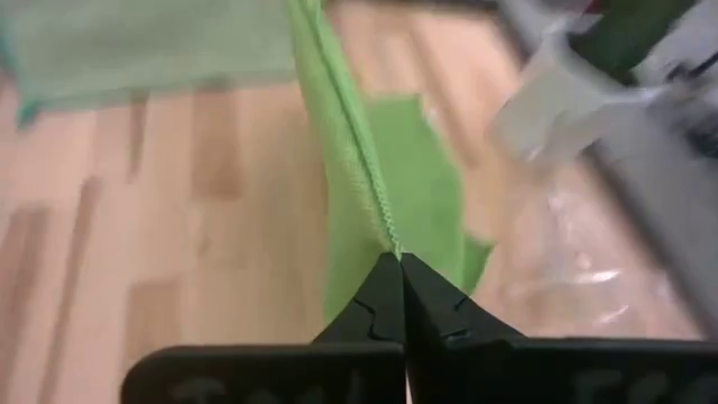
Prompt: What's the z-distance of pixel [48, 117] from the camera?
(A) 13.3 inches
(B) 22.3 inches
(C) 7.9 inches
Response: (A) 13.3 inches

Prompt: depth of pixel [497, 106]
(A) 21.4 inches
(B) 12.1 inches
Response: (A) 21.4 inches

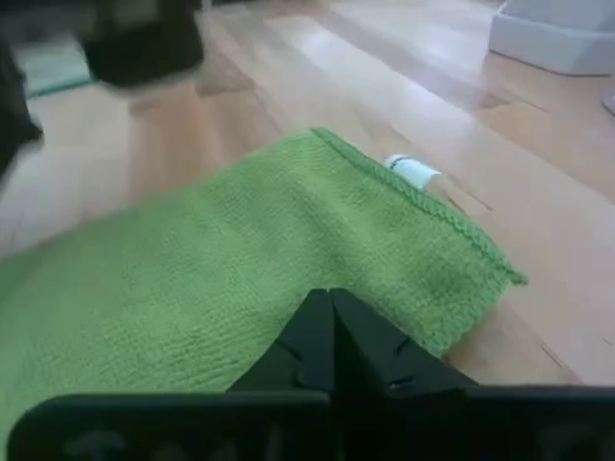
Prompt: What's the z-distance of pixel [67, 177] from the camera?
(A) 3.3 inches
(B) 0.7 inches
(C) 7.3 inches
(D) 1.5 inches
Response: (C) 7.3 inches

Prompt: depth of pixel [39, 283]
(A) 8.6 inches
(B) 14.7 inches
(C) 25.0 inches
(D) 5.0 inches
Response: (D) 5.0 inches

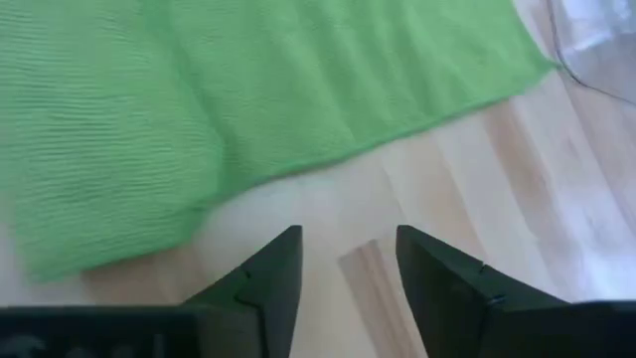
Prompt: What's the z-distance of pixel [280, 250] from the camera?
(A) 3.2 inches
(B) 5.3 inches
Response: (A) 3.2 inches

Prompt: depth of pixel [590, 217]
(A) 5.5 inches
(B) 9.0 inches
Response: (B) 9.0 inches

